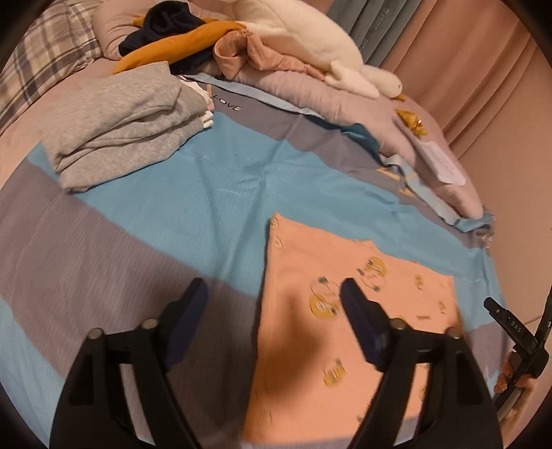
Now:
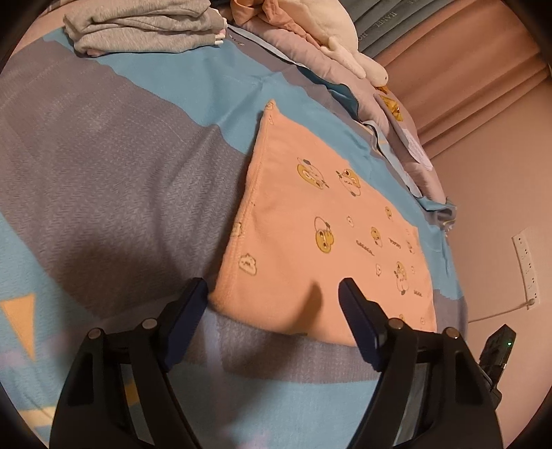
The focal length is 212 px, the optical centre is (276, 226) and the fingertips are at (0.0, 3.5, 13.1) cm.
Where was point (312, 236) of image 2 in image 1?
[321, 381]
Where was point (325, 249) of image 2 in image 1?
[335, 385]
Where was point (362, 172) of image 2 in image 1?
[389, 242]
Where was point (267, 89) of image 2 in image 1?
[272, 183]
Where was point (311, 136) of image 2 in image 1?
[325, 236]
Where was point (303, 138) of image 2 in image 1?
[317, 246]
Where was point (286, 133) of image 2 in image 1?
[296, 253]
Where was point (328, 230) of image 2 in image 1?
[339, 367]
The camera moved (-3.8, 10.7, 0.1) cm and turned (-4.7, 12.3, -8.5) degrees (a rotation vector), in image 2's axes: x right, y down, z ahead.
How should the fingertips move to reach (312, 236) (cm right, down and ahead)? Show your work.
Match in image 1: (321, 381)
Lens distortion: too large to triangulate
Estimated depth ≈ 15.3 cm
Right of the camera = (x - centre x) * depth / focal length = (312 - 276) * 15.3 / 212 = 2.6 cm
Down from the camera = (y - centre y) * depth / focal length = (236 - 226) * 15.3 / 212 = 0.7 cm
From the fingertips = (right, down, depth) - fingertips = (2.6, 0.7, 15.3) - (0.0, 3.5, 13.1) = (2.6, -2.8, 2.2) cm
Between the fingers? no
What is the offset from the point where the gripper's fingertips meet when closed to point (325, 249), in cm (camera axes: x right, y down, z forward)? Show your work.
Match in image 1: (335, 385)
Lens distortion: too large to triangulate
Estimated depth ≈ 15.6 cm
Right of the camera = (x - centre x) * depth / focal length = (325 - 276) * 15.6 / 212 = 3.6 cm
Down from the camera = (y - centre y) * depth / focal length = (249 - 226) * 15.6 / 212 = 1.7 cm
From the fingertips = (right, down, depth) - fingertips = (3.6, 1.7, 15.6) - (0.0, 3.5, 13.1) = (3.6, -1.8, 2.5) cm
Between the fingers? no
